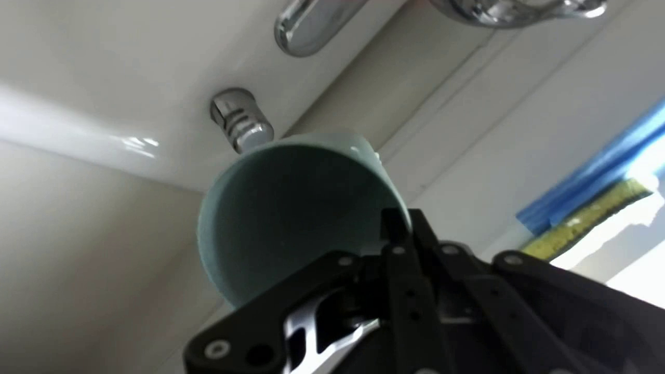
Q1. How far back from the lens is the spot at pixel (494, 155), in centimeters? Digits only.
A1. 33.4

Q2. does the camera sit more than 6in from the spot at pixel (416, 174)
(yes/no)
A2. yes

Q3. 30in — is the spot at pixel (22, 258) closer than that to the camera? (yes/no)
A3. yes

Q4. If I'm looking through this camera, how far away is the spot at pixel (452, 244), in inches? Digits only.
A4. 5.1

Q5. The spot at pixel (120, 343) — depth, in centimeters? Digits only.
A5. 52.9

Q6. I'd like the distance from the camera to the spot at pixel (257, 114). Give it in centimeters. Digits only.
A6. 36.4

